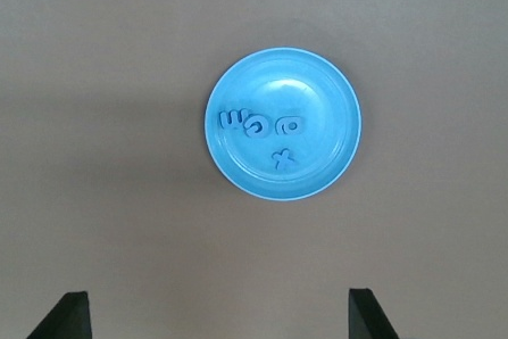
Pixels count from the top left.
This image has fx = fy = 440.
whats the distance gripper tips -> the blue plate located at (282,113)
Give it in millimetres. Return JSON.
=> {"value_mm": 427}
